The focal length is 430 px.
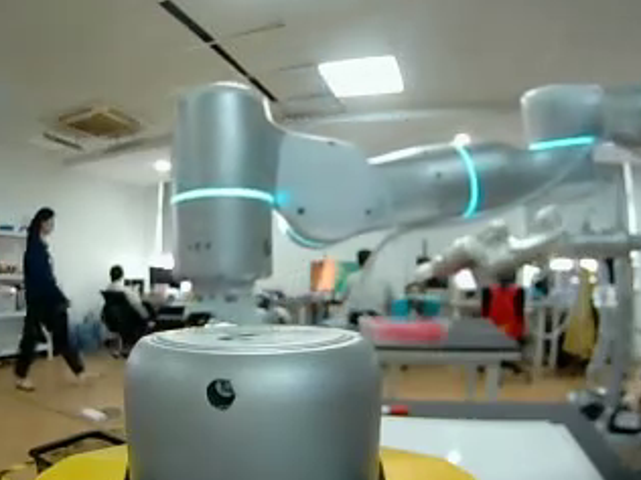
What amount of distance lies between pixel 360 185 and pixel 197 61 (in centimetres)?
304.3

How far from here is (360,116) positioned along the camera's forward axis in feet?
13.256

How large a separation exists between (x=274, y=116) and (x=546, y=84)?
2.629 metres

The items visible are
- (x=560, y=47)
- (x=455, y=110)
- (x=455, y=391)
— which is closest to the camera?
(x=560, y=47)

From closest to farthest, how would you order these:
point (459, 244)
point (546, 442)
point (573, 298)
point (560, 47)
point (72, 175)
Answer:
point (546, 442)
point (459, 244)
point (560, 47)
point (573, 298)
point (72, 175)

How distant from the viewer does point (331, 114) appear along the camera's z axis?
4071mm

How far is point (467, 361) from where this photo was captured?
1510 mm

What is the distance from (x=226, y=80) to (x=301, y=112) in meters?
0.952

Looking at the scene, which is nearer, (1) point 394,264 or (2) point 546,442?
(2) point 546,442

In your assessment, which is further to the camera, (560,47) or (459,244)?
(560,47)

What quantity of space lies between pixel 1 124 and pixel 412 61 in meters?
4.097

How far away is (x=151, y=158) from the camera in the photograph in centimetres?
506.6

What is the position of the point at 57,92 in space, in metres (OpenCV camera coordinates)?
(-2.263, -1.364, 3.125)

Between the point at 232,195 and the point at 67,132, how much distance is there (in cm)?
472.3

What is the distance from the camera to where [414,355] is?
154.7 centimetres

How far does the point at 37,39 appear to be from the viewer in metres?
2.278

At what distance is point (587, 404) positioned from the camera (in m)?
1.940

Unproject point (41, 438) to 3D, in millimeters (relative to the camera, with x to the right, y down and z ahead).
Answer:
(-1640, 1188, 1971)

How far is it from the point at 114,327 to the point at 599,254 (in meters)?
5.100

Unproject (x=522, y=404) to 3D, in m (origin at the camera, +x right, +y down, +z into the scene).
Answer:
(0.402, 0.308, 0.729)

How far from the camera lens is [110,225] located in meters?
5.378

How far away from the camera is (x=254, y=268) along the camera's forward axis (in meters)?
0.379

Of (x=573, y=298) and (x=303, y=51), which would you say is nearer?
(x=303, y=51)
